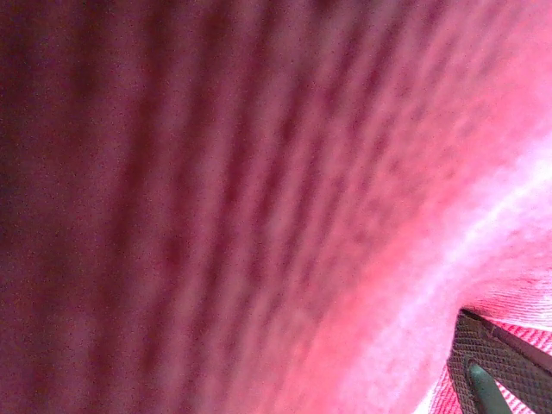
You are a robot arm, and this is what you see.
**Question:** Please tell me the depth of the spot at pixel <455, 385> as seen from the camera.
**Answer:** 3 inches

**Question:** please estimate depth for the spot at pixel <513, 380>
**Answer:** 3 inches

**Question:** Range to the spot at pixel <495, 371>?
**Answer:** 3 inches

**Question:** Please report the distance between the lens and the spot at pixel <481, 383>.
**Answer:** 3 inches

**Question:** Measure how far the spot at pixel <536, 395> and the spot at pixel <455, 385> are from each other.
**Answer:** 1 inch

